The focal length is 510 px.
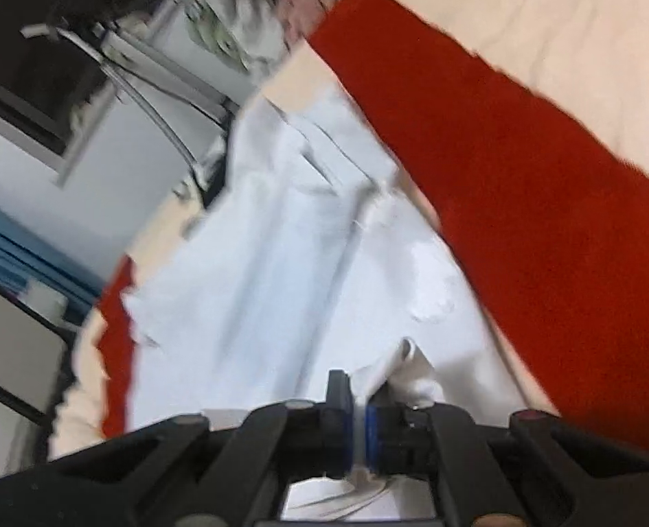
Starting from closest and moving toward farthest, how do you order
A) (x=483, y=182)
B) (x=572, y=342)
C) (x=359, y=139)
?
(x=572, y=342)
(x=483, y=182)
(x=359, y=139)

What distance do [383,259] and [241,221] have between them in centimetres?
14.0

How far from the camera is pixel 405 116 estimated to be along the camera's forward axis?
1.062 feet

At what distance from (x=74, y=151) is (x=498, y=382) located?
183.8 centimetres

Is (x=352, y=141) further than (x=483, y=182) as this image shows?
Yes

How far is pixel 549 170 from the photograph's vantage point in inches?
8.41

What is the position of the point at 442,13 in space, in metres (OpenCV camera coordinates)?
(0.091, -0.197, 0.358)

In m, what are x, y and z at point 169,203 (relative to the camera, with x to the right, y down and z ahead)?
(-0.186, -0.072, 0.591)

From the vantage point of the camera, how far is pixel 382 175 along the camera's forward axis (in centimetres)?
29.5

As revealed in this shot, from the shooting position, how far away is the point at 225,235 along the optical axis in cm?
35.5

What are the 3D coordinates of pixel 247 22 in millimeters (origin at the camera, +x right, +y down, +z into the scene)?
(-181, -552, 1069)

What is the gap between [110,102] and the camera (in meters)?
1.588

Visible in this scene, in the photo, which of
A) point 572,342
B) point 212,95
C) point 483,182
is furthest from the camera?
point 212,95

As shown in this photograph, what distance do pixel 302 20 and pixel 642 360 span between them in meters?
1.048

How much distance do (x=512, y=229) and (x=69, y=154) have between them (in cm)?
182.0

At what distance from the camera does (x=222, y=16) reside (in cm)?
109.6

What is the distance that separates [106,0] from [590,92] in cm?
176.8

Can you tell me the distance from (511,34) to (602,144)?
0.129 meters

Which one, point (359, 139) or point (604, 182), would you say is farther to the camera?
point (359, 139)

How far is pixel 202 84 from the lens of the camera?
4.492 ft

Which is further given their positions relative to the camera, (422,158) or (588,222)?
(422,158)

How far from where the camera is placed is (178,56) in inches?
56.16

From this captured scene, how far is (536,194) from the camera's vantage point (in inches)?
8.36
